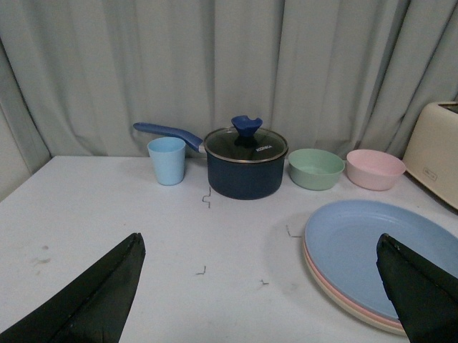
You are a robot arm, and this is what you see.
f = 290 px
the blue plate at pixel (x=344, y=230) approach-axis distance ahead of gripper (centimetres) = 29
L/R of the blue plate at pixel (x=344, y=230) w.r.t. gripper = right
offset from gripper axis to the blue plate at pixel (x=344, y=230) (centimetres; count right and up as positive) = (18, -25)
